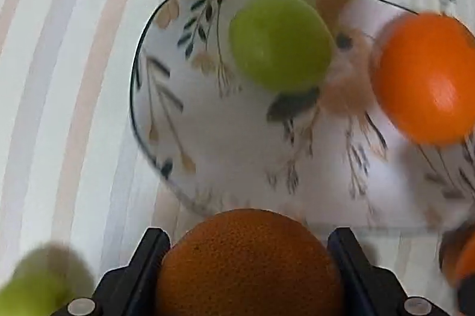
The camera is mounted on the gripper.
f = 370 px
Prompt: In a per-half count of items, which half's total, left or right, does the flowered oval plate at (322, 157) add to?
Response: Right.

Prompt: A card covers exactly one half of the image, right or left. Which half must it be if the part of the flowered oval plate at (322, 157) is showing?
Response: Left.

